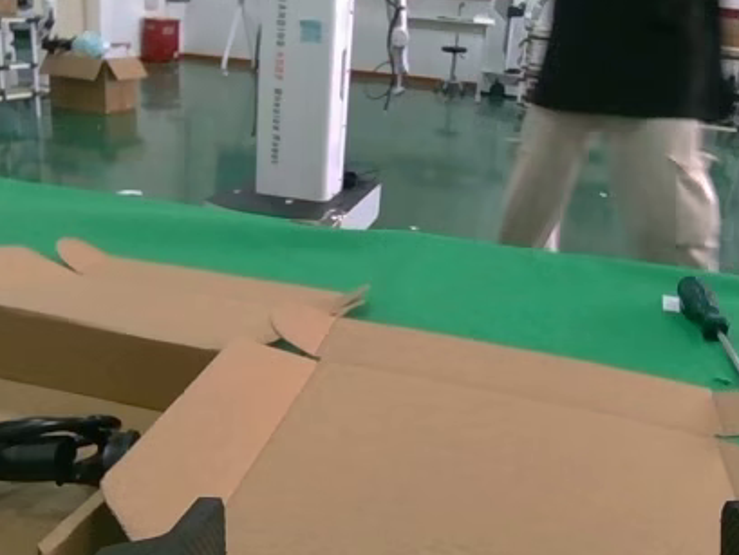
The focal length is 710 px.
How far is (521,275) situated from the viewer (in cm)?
71.9

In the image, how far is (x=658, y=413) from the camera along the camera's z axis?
408mm

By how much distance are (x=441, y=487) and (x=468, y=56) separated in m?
6.35

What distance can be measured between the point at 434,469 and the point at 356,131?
461.2cm

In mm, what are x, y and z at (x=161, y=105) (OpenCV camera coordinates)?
(-1580, -1313, 5426)

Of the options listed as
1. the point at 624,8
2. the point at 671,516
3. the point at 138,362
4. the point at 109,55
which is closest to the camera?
the point at 671,516

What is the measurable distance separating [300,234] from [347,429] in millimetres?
443

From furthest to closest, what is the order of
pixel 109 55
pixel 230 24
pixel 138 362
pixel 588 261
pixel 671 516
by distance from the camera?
pixel 230 24 → pixel 109 55 → pixel 588 261 → pixel 138 362 → pixel 671 516

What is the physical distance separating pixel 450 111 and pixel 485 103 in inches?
19.84

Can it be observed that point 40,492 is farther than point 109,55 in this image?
No

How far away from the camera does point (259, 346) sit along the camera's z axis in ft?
1.39

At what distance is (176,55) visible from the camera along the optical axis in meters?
7.17

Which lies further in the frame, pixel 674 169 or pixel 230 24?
pixel 230 24

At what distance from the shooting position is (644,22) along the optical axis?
1.28 metres

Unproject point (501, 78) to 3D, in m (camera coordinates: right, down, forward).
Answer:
(1.190, -1.796, 6.228)

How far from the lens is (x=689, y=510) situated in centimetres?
33.6

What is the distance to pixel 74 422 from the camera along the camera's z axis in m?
0.38

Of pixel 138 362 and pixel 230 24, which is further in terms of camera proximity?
pixel 230 24

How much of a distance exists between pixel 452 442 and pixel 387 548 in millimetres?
82

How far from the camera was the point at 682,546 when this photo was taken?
1.029 ft

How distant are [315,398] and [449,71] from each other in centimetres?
626.2

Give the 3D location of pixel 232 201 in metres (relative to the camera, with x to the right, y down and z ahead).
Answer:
(-0.503, -0.282, 2.638)

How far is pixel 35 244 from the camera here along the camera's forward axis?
0.73 m
